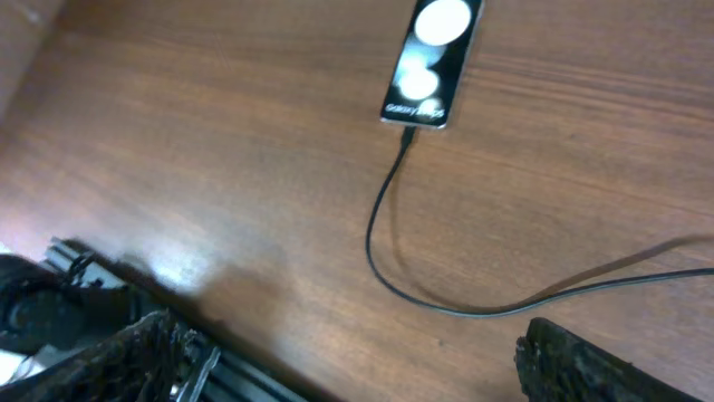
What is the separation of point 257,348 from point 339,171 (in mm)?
199

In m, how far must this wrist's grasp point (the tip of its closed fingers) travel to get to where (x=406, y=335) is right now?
0.239

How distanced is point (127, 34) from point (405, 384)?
0.681 m

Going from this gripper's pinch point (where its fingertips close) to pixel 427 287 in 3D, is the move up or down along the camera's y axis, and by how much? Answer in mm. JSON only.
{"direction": "down", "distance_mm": 42}

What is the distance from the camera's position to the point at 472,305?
0.989 feet

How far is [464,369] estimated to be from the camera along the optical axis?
0.954 feet

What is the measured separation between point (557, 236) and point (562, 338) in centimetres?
24.3

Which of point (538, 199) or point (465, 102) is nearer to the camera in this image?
point (538, 199)

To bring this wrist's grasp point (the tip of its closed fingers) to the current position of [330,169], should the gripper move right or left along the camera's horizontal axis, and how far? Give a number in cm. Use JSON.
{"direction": "left", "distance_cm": 2.4}

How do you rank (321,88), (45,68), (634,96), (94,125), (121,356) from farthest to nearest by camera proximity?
(45,68)
(94,125)
(321,88)
(634,96)
(121,356)

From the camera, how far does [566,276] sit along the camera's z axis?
0.282 m

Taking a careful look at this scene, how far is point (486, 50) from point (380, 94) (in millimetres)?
113

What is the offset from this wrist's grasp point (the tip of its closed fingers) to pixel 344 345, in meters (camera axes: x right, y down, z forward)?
(-0.009, 0.099, 0.237)

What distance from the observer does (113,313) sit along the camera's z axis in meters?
0.360

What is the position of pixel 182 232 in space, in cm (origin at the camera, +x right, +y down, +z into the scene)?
(-21.0, 4.0, 44.1)

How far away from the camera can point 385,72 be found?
0.394 meters

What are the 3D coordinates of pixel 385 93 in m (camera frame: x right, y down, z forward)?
(0.034, -0.114, 0.387)

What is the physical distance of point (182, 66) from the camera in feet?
1.732

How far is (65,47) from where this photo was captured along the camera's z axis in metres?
0.674

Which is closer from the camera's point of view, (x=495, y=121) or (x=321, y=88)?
(x=495, y=121)

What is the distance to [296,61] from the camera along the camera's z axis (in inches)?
17.59

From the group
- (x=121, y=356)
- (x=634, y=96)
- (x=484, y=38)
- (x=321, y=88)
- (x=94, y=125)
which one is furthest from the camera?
(x=94, y=125)

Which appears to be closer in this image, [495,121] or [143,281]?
[495,121]

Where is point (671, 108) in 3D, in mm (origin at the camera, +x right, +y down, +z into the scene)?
(252, -72, 285)

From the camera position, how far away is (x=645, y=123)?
28.8 centimetres

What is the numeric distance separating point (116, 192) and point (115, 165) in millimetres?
45

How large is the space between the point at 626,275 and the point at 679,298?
0.033 metres
